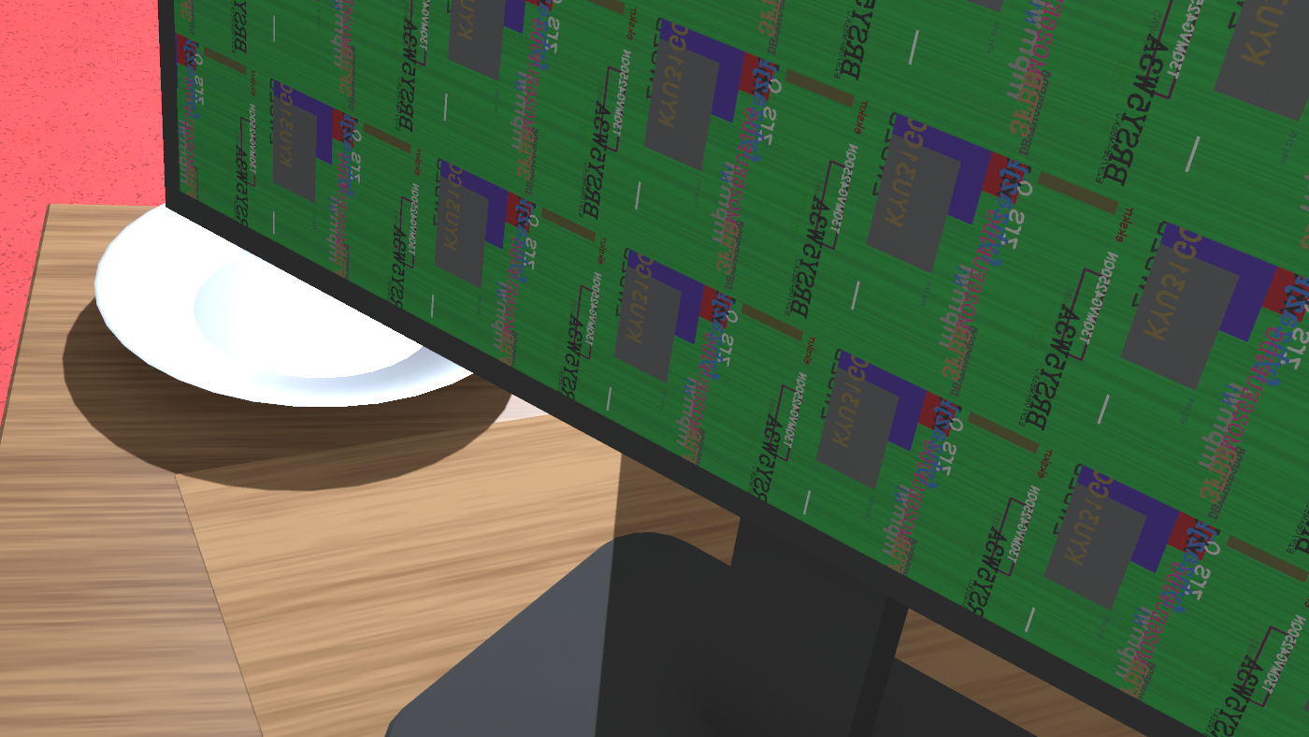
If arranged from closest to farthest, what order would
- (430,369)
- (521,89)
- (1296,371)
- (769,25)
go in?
1. (1296,371)
2. (769,25)
3. (521,89)
4. (430,369)

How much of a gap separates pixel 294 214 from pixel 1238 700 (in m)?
0.352

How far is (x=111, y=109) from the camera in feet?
7.233

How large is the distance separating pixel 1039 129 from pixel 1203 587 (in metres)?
0.131

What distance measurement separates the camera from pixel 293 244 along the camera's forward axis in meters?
0.608

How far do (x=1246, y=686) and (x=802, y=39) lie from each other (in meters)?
0.210

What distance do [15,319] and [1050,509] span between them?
1.553 m

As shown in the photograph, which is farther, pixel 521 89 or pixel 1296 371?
pixel 521 89

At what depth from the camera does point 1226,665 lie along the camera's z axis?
45.4 cm

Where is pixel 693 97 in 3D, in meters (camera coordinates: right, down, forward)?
(0.011, -0.077, 0.478)

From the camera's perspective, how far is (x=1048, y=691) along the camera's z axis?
0.652 m

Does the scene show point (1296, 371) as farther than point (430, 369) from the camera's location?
No

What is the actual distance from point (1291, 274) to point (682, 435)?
7.95 inches

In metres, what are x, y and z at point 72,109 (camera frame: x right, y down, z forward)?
(-0.756, -0.336, 2.191)

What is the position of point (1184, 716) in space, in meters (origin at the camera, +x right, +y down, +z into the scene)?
(0.147, 0.097, 0.468)

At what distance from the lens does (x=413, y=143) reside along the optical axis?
0.551 m

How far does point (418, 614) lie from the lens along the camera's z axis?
64.2 cm

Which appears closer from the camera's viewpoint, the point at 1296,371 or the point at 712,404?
the point at 1296,371

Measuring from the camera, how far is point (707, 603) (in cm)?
65.3

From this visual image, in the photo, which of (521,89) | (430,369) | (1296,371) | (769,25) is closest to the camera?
(1296,371)

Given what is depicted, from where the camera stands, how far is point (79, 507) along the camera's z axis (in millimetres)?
667

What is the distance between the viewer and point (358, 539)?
672mm

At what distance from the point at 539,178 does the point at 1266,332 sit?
22.4 centimetres
